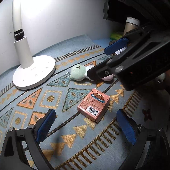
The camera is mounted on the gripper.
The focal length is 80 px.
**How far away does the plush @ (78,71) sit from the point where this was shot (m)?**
0.192 m

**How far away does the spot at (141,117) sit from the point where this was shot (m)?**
0.145 m

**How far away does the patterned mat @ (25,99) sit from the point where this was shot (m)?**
0.157 m

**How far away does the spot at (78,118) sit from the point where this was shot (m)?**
0.143 m

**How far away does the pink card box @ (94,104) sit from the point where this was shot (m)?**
0.143 m

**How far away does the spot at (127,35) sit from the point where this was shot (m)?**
0.107 m

